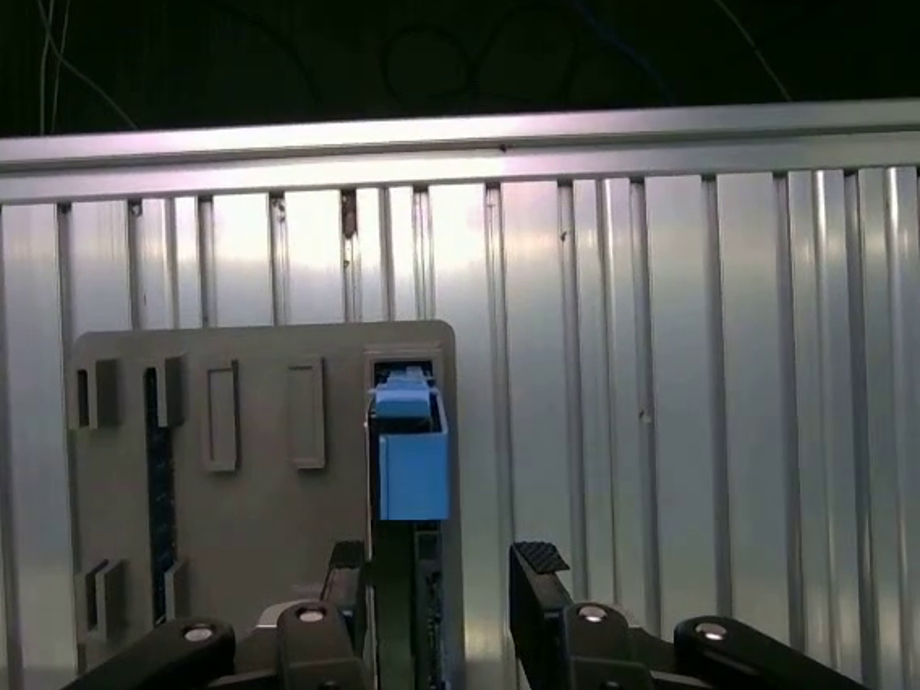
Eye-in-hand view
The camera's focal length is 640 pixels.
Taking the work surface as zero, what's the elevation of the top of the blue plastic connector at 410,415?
16.3 cm.
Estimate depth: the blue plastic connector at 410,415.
19.3 cm.
